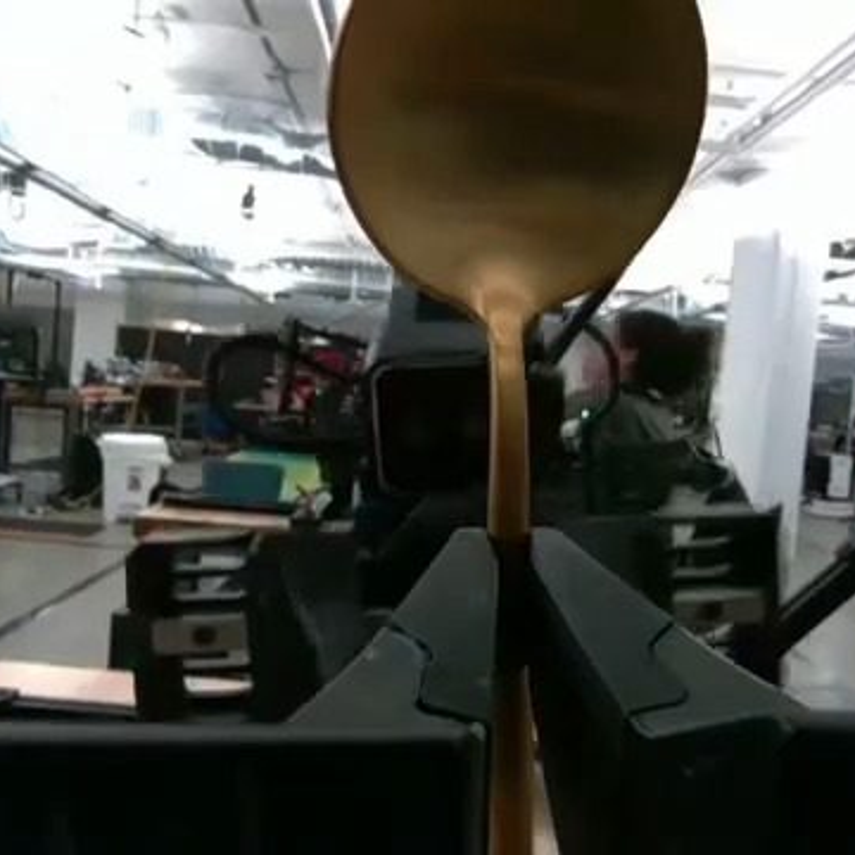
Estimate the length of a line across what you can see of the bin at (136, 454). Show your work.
Real size ≈ 37.7 cm
Edge pixels: (103, 479), (162, 474)
Size in the image = sqrt((162 - 103)^2 + (479 - 474)^2) = 59 px
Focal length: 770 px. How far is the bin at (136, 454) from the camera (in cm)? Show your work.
Distance from the camera = focal length * real size / size in the image = 770 * 37.7 / 59 = 492.0 cm
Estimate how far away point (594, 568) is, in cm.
9.1
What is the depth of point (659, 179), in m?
0.11
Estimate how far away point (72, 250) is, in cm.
514.7
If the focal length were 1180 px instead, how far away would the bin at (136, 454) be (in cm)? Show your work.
Distance from the camera = focal length * real size / size in the image = 1180 * 37.7 / 59 = 754.0 cm
